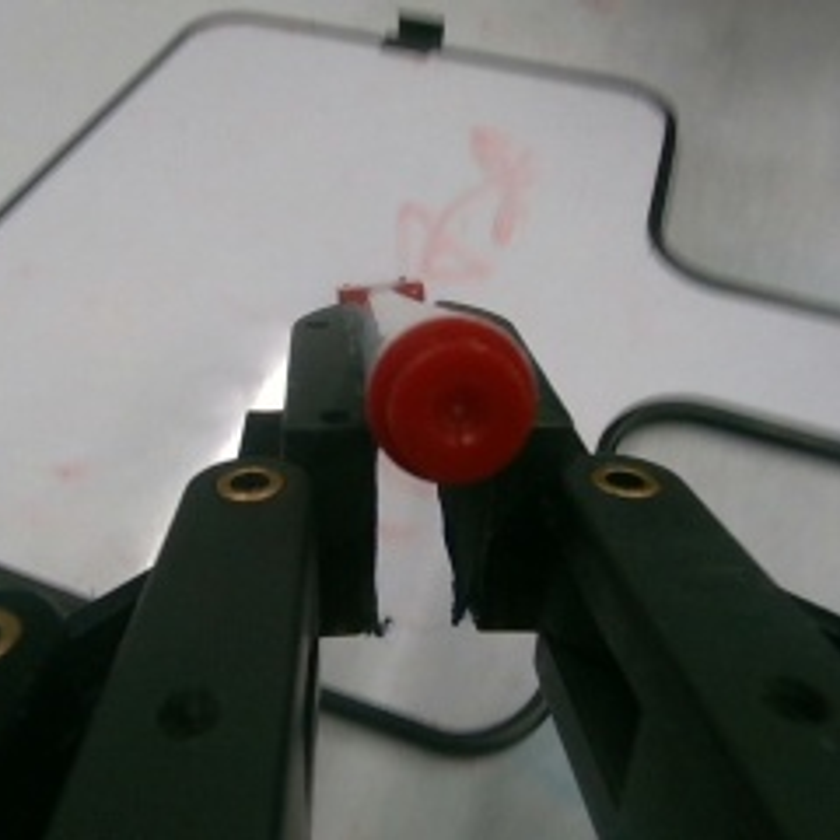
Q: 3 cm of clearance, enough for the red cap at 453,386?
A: Yep.
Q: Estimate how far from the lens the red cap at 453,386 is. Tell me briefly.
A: The distance from the camera to the red cap at 453,386 is 0.073 m.
